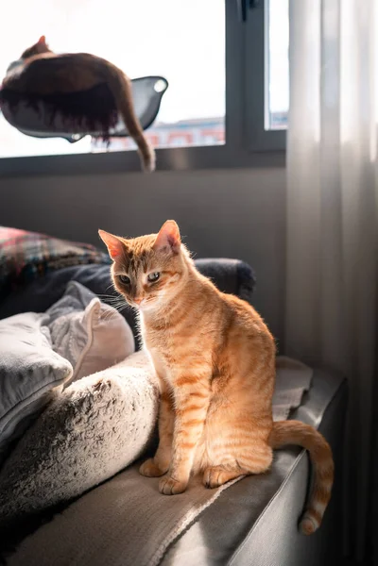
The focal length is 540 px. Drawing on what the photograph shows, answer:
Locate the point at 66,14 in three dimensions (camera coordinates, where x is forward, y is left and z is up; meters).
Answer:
(2.10, 0.48, 1.05)

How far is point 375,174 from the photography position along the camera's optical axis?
152 cm

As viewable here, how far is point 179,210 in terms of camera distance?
195cm

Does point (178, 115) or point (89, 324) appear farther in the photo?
point (178, 115)

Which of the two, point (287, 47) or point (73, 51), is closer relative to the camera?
point (287, 47)

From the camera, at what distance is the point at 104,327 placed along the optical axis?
1.24 m

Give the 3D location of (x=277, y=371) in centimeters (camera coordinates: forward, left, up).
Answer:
(154, -25, -25)

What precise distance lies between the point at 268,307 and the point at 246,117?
66cm

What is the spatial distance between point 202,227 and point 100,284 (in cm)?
49

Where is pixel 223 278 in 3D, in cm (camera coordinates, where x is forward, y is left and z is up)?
(154, -10, 1)

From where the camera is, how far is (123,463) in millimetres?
1007

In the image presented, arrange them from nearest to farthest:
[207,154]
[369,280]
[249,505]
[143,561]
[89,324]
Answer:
1. [143,561]
2. [249,505]
3. [89,324]
4. [369,280]
5. [207,154]

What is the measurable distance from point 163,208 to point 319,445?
111cm

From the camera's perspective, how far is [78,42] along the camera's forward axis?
2094 millimetres

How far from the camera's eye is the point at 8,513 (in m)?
0.84

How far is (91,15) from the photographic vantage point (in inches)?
81.0

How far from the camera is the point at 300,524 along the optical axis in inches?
42.3

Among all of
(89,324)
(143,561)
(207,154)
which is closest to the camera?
(143,561)

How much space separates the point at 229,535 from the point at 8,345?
0.49 metres

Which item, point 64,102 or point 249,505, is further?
point 64,102

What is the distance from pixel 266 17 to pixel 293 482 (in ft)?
4.80

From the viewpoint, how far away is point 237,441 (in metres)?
1.07

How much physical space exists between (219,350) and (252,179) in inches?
35.9
